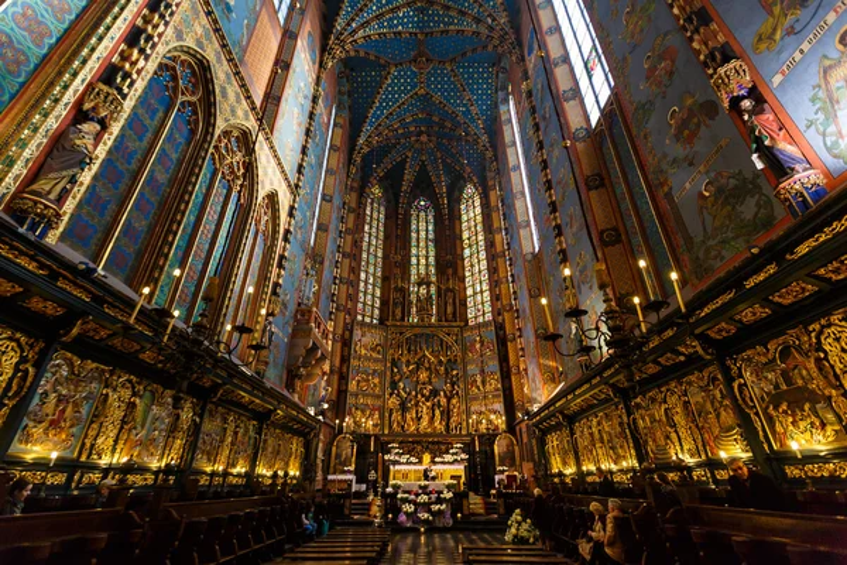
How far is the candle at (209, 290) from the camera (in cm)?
473.8
